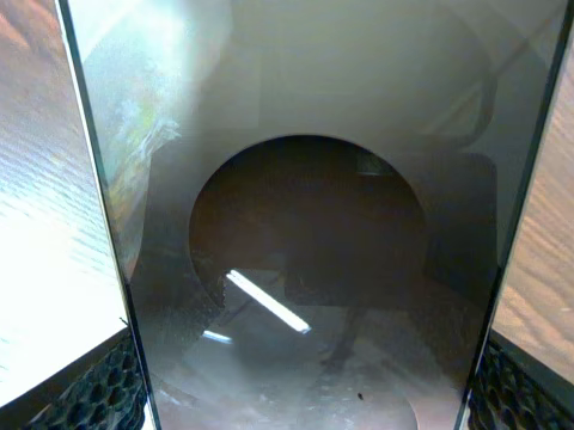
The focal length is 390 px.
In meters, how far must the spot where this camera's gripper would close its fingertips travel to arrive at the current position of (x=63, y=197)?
0.170

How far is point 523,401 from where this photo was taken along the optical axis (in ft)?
0.261

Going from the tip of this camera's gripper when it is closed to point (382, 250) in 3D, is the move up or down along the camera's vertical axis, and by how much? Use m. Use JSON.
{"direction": "up", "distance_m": 0.026}

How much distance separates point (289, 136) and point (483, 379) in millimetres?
76

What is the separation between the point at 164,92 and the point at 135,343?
0.054 m

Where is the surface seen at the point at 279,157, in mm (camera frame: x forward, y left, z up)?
(75, 1, 11)

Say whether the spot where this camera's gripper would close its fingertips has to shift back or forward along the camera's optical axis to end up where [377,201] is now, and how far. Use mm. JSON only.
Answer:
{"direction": "back", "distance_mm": 18}

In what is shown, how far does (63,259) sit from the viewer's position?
8.41 inches

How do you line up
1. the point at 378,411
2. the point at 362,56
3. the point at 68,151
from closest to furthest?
the point at 362,56, the point at 378,411, the point at 68,151

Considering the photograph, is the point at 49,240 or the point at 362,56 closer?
the point at 362,56

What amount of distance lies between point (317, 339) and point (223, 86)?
59 mm

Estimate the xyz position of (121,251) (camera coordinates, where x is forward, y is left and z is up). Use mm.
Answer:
(84, 35, -8)

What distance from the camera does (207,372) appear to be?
9.5 centimetres

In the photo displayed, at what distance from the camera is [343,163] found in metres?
0.075

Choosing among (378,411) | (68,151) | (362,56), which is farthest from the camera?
(68,151)

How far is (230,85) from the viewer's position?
70 mm

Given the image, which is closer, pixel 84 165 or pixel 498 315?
pixel 84 165

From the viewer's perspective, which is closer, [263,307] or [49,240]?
[263,307]

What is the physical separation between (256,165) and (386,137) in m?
0.025

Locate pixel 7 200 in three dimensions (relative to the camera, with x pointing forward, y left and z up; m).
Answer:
(0.200, 0.142, 0.008)

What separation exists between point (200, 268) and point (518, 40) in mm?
75

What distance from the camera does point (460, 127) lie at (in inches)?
2.83

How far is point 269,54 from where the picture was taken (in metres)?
0.068

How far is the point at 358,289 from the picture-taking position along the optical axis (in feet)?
0.280

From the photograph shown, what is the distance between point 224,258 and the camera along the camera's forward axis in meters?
0.083

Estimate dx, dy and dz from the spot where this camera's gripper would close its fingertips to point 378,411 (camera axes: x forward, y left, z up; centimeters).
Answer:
(0.4, -2.1, -1.7)
